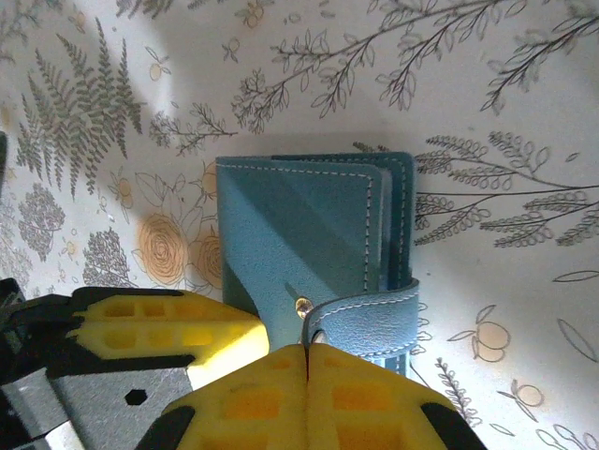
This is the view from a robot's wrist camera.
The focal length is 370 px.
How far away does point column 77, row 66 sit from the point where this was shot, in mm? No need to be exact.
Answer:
215 millimetres
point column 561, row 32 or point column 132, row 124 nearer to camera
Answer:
point column 561, row 32
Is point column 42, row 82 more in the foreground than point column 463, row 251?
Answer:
nope
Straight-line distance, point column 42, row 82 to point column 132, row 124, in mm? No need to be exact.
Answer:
100 millimetres
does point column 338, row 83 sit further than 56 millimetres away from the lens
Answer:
yep
